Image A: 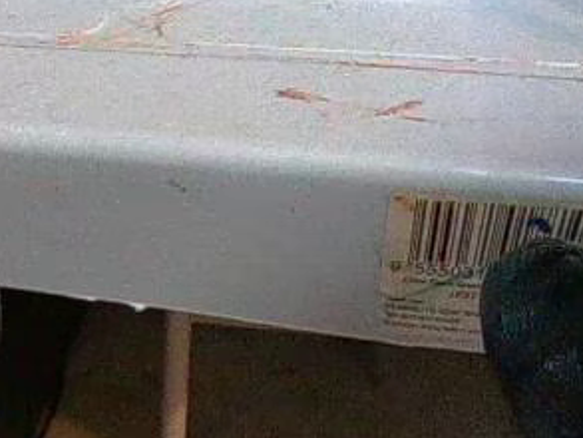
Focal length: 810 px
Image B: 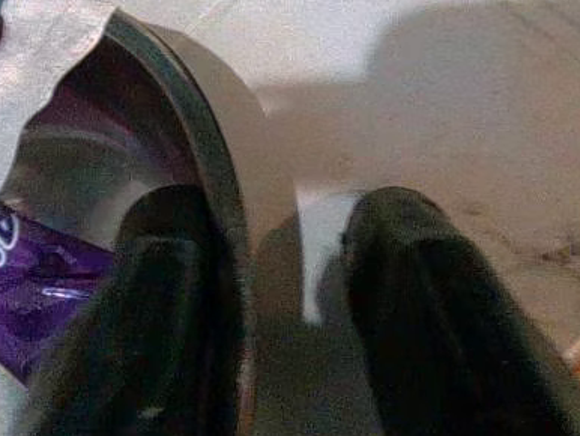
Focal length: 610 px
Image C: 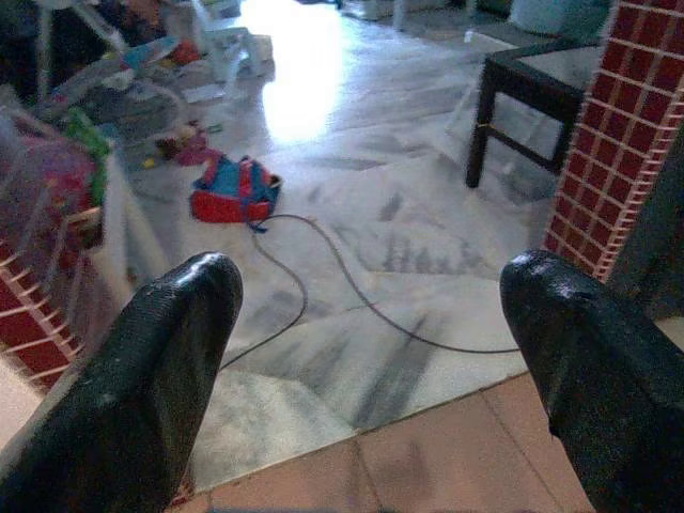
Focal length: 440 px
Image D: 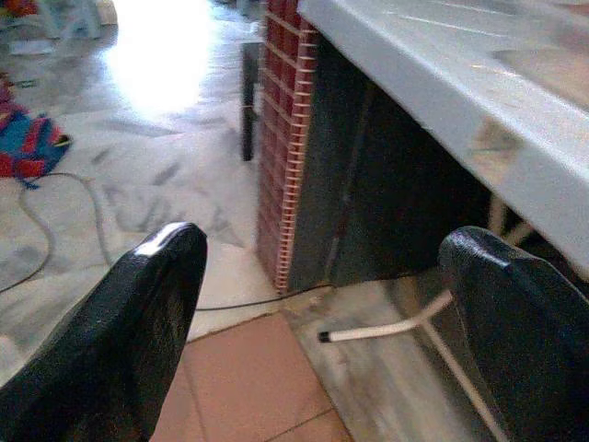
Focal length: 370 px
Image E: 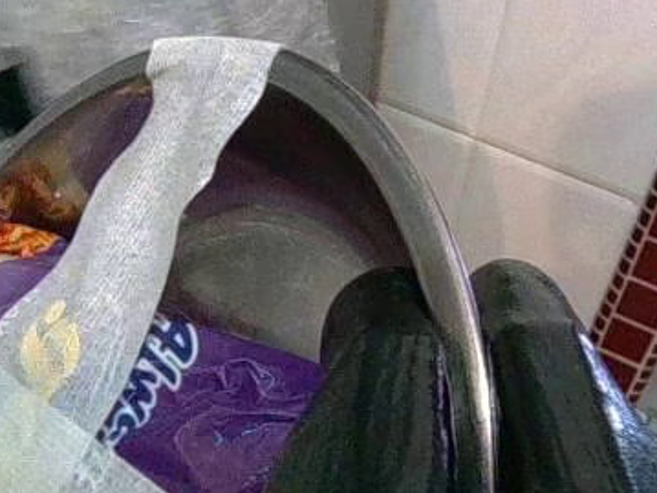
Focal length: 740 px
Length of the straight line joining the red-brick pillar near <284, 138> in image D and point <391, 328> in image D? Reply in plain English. A string stretched from the red-brick pillar near <284, 138> in image D to point <391, 328> in image D would measure 0.497 metres.
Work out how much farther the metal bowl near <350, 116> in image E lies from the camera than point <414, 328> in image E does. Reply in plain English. The distance from the camera to the metal bowl near <350, 116> in image E exceeds that to point <414, 328> in image E by 0.030 metres.
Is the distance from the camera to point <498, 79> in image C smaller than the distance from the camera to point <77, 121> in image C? Nope.
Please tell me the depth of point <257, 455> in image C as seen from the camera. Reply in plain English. The range from the camera to point <257, 455> in image C is 0.833 metres.
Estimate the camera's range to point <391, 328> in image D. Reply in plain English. The z-distance from the camera to point <391, 328> in image D is 0.869 metres.
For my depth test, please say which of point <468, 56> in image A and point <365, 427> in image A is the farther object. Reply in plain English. Ranking point <468, 56> in image A and point <365, 427> in image A by depth, the farther comes out as point <365, 427> in image A.
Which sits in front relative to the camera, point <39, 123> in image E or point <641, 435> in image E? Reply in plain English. Between point <39, 123> in image E and point <641, 435> in image E, the one that comes first in depth is point <641, 435> in image E.
